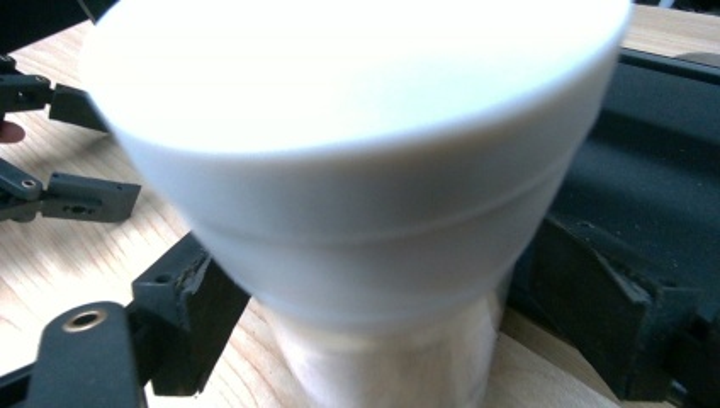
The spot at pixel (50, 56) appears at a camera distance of 335 mm.
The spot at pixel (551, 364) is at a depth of 119 mm.
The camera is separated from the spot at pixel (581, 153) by 174 mm.
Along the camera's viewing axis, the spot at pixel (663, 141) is 173 mm out.
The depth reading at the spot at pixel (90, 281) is 167 mm.
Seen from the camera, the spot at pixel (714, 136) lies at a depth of 171 mm.
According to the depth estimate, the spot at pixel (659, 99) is 192 mm from the camera.
